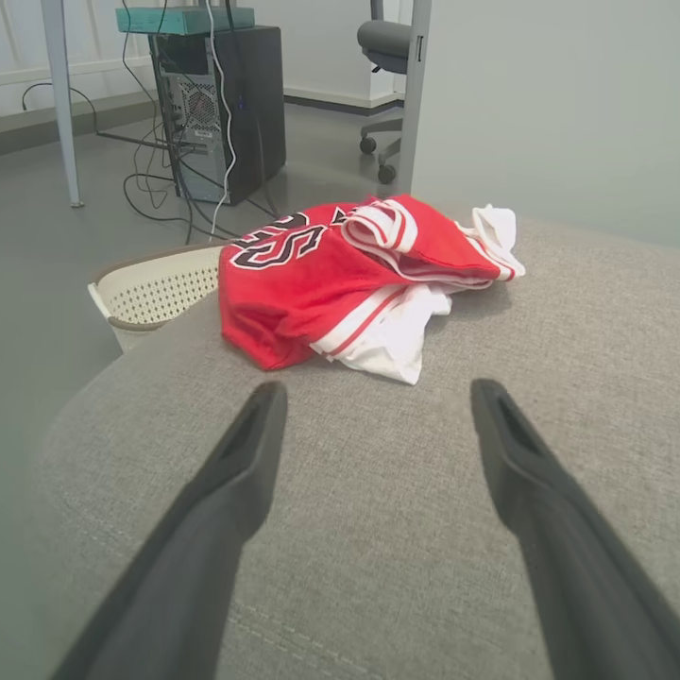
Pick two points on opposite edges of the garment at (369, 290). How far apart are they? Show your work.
Physical size ≈ 11.1 cm
Edge pixels: (362, 371), (379, 198)
Size in pixels = √((379 − 362)² + (371 − 198)²) = 174 px
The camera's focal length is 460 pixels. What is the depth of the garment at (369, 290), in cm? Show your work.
Distance = focal length × physical size ÷ size in pixels = 460 × 11.1 ÷ 174 = 29.3 cm
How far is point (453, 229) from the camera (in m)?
0.312
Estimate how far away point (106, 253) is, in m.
1.182
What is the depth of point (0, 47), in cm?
150.4
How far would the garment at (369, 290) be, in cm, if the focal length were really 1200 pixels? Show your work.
Distance = focal length × physical size ÷ size in pixels = 1200 × 11.1 ÷ 174 = 76.6 cm
